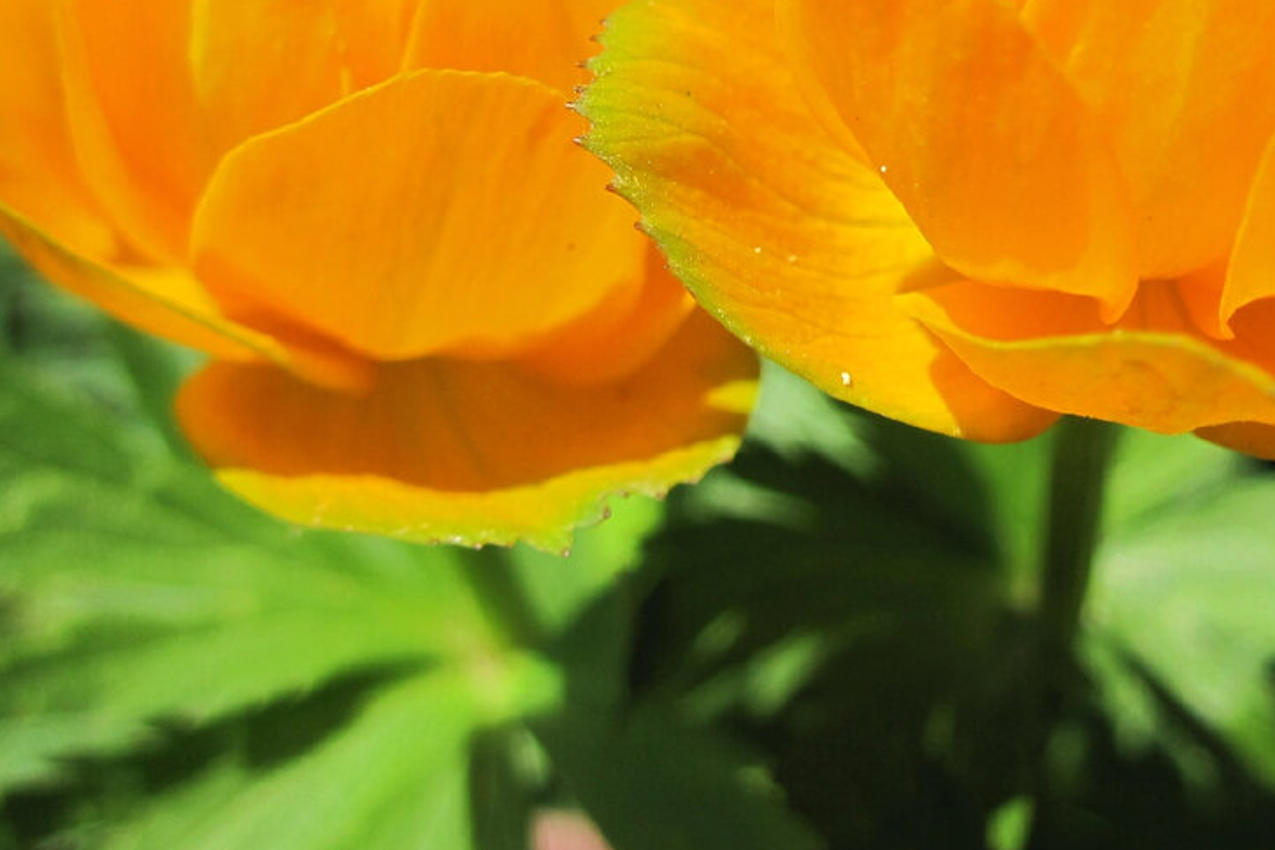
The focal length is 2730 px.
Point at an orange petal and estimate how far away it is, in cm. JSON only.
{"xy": [473, 443], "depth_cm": 11.9}
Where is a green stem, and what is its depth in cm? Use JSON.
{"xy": [1072, 529], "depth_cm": 13.2}
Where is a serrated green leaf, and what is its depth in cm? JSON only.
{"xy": [1251, 575], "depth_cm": 14.7}
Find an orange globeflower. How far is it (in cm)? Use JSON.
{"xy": [1166, 57], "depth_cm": 10.4}
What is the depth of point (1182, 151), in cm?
10.5
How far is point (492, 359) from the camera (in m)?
0.120
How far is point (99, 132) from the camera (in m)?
0.117
